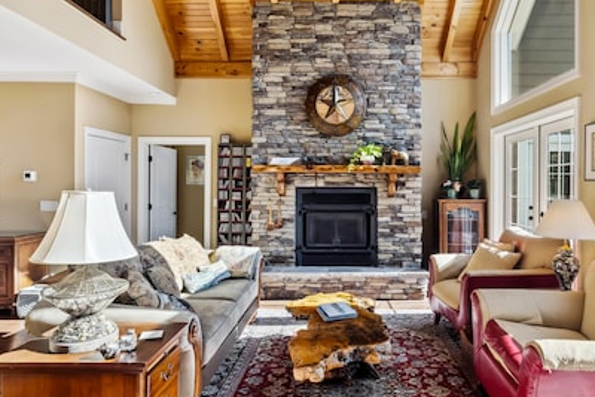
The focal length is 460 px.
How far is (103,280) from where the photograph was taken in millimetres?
2162

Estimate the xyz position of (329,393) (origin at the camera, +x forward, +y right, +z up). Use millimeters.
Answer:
(3068, 221, -1275)

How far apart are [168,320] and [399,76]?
442cm

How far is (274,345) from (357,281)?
5.88 feet

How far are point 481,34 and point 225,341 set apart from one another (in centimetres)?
531

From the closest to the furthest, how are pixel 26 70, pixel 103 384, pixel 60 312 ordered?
pixel 103 384 < pixel 60 312 < pixel 26 70

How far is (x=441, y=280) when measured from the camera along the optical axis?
4.37 metres

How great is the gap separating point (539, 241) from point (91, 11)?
567cm

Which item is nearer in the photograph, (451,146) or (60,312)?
(60,312)

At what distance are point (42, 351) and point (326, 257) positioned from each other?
4.16m

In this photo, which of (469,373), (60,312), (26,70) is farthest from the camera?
(26,70)

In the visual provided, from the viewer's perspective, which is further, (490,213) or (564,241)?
(490,213)

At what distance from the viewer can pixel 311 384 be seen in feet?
10.5

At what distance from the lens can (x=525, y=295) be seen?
2.90 meters

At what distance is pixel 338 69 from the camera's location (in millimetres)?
5933

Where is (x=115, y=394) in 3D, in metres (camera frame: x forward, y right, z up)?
(1.96, -0.72, -0.79)

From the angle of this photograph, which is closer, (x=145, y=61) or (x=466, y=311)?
(x=466, y=311)

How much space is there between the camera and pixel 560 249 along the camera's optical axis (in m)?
3.56

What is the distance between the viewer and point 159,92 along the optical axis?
21.5 ft

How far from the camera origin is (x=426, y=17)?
6120 millimetres

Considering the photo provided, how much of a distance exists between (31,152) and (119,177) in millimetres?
1320

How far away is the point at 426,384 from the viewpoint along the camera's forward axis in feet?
10.3

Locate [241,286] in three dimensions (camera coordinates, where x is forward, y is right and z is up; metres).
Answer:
(4.13, -0.47, -0.76)
